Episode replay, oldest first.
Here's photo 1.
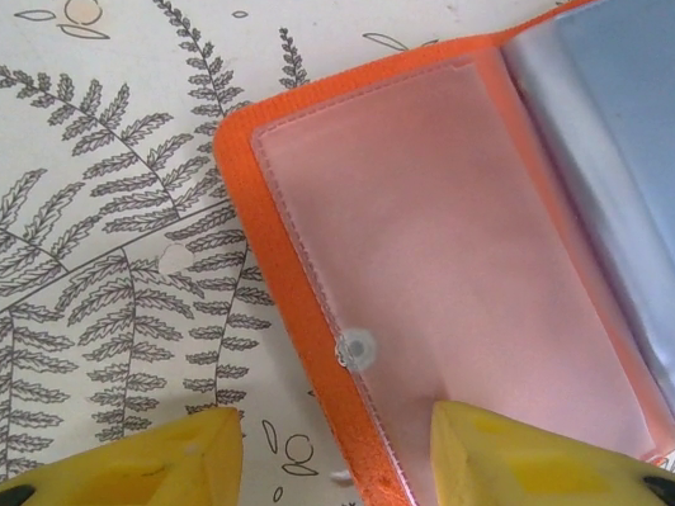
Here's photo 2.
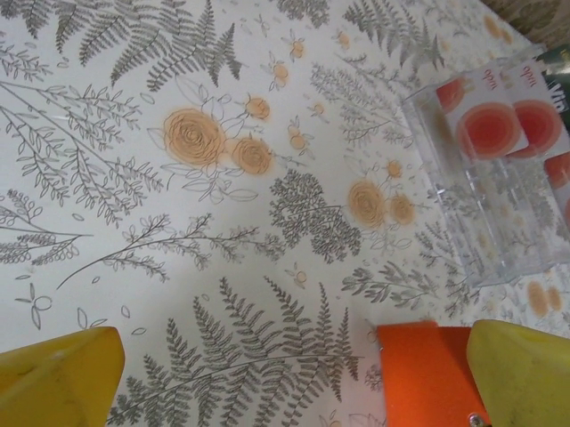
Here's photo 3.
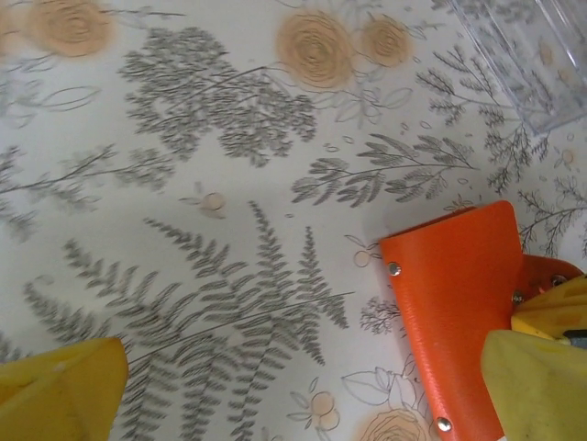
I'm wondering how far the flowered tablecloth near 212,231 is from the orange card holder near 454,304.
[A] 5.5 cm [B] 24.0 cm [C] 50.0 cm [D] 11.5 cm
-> [D] 11.5 cm
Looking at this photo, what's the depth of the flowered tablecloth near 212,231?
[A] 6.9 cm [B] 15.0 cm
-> [B] 15.0 cm
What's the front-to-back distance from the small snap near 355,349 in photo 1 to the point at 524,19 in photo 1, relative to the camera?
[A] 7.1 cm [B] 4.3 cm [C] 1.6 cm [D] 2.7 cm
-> [D] 2.7 cm
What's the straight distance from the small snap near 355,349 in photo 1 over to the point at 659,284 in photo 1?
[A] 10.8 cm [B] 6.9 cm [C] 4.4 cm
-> [B] 6.9 cm
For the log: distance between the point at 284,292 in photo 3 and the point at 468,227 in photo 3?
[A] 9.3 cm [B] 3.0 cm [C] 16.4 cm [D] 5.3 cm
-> [A] 9.3 cm
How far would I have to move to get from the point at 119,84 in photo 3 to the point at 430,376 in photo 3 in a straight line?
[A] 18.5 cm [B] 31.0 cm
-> [A] 18.5 cm
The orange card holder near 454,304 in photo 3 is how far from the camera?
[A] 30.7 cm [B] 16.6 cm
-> [B] 16.6 cm
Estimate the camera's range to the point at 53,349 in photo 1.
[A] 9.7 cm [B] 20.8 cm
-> [A] 9.7 cm
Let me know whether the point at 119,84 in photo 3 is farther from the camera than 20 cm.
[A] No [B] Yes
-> [A] No
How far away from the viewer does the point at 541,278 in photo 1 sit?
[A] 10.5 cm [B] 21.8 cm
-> [A] 10.5 cm
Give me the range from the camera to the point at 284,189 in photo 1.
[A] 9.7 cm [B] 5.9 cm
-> [A] 9.7 cm
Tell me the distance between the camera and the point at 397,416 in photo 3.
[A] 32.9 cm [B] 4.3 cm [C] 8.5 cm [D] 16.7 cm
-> [D] 16.7 cm
